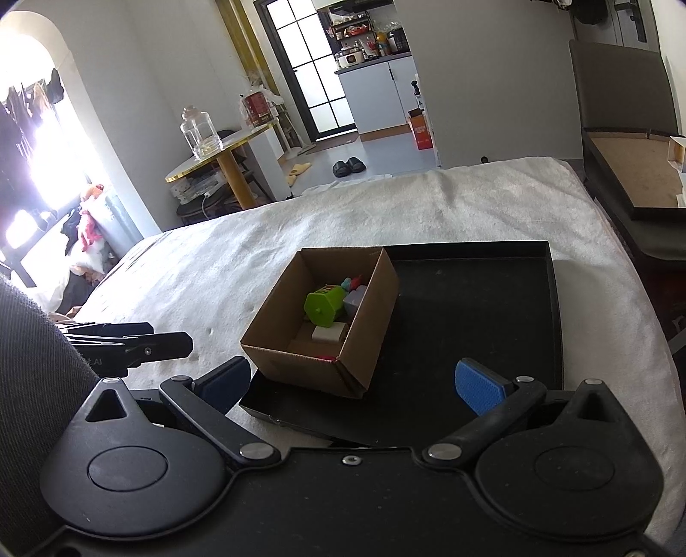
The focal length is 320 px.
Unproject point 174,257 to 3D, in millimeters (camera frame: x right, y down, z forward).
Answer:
(-631, -85, 1011)

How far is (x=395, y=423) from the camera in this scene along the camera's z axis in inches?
13.73

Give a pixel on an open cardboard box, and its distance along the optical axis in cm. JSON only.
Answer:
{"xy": [369, 317], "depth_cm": 39.1}

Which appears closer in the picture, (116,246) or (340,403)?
(340,403)

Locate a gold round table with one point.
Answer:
[219,159]

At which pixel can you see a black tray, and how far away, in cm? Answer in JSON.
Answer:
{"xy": [493, 300], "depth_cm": 43.1}

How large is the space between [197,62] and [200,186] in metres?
0.844

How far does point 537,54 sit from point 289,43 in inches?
105.44

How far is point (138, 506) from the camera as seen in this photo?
0.034m

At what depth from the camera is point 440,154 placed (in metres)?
1.646

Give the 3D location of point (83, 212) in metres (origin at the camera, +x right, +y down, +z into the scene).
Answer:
(-2.233, -0.569, 1.911)

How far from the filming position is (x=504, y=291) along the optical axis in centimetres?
43.6

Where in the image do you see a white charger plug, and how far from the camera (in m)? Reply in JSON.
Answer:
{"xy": [329, 333], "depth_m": 0.459}

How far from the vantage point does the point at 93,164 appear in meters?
2.061

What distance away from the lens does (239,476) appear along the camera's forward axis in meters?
0.048

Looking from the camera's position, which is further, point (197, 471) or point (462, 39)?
point (462, 39)

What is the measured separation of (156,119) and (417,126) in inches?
71.91

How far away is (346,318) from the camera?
476mm

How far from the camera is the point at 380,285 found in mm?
426

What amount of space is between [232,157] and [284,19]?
2578mm

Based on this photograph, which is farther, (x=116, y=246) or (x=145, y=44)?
(x=116, y=246)
